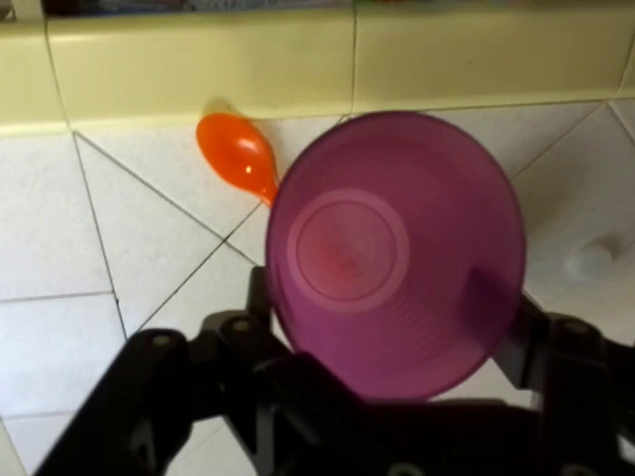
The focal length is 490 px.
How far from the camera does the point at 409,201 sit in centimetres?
16.8

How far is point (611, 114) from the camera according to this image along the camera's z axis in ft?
0.973

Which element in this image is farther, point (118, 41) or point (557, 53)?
point (557, 53)

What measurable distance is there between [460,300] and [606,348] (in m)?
0.047

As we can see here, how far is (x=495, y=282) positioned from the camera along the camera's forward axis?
0.508ft

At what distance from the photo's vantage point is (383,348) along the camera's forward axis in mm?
168

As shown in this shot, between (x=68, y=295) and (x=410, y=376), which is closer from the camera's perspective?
(x=410, y=376)

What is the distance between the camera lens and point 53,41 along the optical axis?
9.04 inches

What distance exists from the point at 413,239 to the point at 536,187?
17.8 centimetres

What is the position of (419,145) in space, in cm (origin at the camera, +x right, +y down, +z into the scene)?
(3.2, -2.9, 15.4)

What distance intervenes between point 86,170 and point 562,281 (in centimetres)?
32.3

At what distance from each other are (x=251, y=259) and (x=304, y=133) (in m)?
0.089

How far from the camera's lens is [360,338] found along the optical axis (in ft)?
0.562

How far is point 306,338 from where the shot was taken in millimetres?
158

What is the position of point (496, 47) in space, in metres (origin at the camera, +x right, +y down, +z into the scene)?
(0.094, -0.101, 0.264)

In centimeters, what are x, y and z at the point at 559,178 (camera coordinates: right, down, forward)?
(14.9, -3.7, 31.4)

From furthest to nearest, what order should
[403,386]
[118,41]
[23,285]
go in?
[23,285]
[118,41]
[403,386]

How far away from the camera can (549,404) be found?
0.090 meters

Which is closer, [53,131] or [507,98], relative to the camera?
[53,131]

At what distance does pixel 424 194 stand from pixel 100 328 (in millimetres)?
255

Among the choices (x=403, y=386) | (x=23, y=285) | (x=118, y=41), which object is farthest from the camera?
(x=23, y=285)

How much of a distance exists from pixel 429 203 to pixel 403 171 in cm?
1.4

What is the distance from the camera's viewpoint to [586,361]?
0.105m
